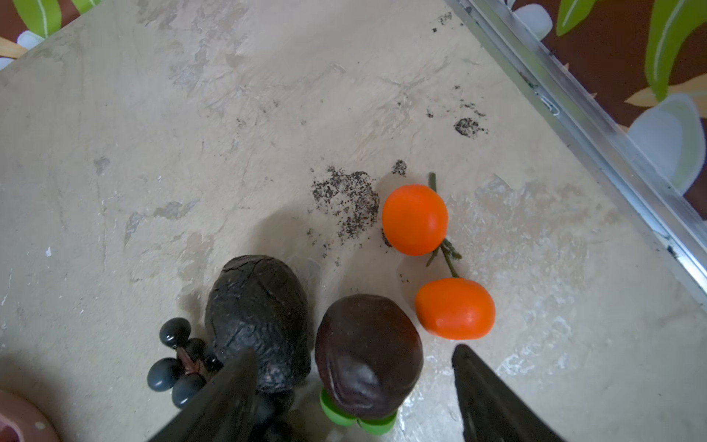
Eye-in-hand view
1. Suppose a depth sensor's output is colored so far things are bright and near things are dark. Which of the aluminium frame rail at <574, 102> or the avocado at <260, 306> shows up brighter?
the aluminium frame rail
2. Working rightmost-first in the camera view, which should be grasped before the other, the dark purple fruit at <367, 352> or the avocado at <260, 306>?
the dark purple fruit
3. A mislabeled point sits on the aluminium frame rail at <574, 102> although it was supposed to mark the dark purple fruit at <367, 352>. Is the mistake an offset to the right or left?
right
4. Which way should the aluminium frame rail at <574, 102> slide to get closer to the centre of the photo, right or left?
left
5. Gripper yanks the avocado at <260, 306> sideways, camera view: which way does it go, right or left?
right
